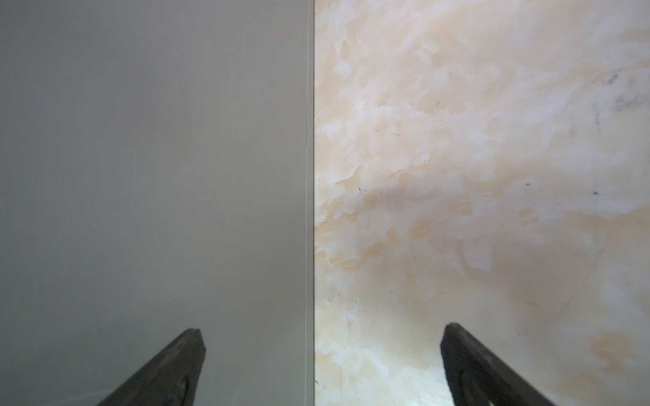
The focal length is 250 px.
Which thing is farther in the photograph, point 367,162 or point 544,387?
point 367,162

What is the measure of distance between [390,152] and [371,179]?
0.077ft

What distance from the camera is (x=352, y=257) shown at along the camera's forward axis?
187 mm

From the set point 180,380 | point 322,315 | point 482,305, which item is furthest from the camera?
point 322,315

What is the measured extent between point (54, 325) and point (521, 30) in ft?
0.921

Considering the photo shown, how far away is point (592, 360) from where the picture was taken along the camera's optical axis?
10.7cm

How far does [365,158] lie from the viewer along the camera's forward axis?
0.651 feet

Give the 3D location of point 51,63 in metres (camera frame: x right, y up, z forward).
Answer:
(-0.126, 0.061, 0.111)

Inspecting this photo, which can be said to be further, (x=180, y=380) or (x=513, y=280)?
(x=513, y=280)

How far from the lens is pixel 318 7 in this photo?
28.1cm

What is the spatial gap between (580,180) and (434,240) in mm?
72

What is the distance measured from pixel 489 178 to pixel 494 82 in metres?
0.058

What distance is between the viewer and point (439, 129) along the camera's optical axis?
0.547ft

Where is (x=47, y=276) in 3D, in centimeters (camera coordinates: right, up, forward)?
(-12.0, -3.0, 10.5)

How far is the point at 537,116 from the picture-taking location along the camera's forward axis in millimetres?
135

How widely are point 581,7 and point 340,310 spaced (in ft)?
0.723

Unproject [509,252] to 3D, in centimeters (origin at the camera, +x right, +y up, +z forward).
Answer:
(9.6, -2.4, 13.1)

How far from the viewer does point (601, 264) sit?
4.38 inches

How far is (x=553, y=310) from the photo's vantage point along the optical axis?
0.384 ft

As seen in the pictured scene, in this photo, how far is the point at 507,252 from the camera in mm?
131

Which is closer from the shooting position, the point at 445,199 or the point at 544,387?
the point at 544,387

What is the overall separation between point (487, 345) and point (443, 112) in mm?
131

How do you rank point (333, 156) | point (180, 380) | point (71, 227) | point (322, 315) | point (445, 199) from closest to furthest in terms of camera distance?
1. point (180, 380)
2. point (71, 227)
3. point (445, 199)
4. point (322, 315)
5. point (333, 156)
